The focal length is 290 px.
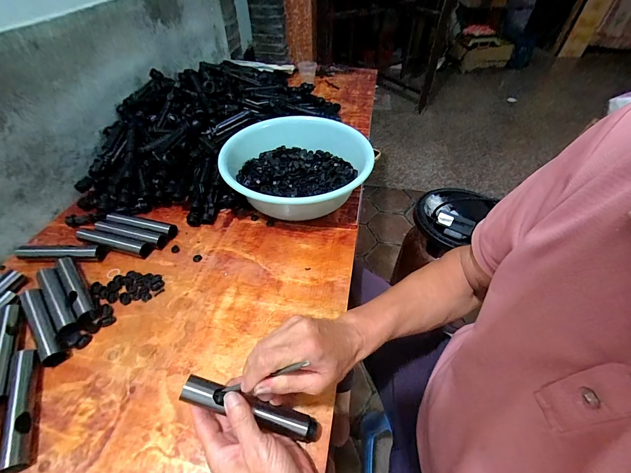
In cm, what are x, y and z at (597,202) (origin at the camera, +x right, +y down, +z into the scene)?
(20.5, -2.5, 21.0)

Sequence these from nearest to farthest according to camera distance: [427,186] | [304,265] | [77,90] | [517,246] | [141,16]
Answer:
[517,246] → [304,265] → [77,90] → [141,16] → [427,186]

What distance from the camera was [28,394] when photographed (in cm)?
35.9

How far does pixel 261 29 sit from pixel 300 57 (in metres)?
0.333

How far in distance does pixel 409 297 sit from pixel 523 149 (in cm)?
210.7

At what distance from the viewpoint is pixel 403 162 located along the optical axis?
73.98 inches

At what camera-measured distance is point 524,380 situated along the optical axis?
0.232 meters

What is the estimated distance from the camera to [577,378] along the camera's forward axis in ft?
0.606

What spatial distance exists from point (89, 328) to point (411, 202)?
1.494 m

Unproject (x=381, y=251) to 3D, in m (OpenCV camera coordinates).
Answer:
(0.312, 0.073, 1.361)

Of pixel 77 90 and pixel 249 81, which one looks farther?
pixel 249 81

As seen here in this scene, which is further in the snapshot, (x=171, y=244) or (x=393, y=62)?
(x=393, y=62)

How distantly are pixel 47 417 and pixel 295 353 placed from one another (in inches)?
13.03

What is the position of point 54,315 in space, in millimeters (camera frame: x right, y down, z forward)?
(-370, 113, 411)

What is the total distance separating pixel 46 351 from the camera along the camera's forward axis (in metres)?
0.380

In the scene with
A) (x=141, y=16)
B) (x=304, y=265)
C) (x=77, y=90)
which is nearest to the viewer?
(x=304, y=265)

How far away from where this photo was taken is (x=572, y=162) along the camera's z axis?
0.236m

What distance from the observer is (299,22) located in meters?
1.779

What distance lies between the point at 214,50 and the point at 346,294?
1007mm

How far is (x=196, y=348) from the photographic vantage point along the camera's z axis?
404 millimetres

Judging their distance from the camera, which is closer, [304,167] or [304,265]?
[304,265]

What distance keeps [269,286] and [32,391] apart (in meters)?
0.319

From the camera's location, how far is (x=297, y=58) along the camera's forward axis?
1.916m
